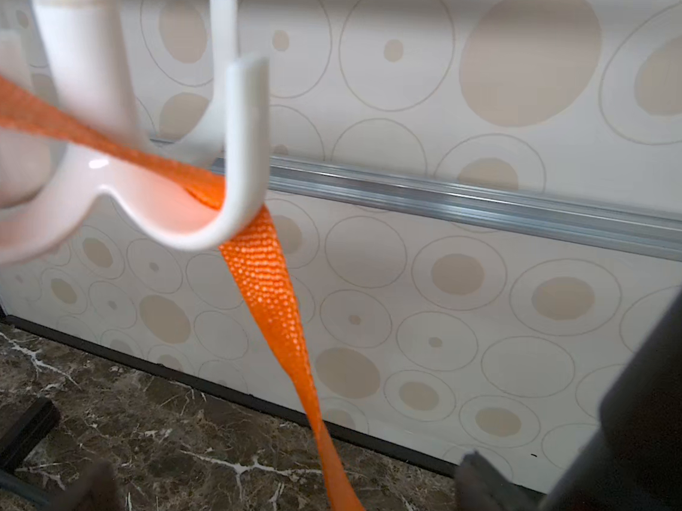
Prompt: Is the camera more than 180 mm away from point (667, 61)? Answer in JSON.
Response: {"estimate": true}

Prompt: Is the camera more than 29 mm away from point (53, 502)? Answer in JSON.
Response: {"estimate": true}

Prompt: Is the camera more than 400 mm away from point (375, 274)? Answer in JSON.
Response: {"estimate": true}

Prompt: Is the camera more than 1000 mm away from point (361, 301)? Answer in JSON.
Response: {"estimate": false}

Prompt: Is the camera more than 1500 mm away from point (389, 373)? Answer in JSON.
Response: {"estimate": false}

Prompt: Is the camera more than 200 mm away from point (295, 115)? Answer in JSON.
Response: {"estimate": true}

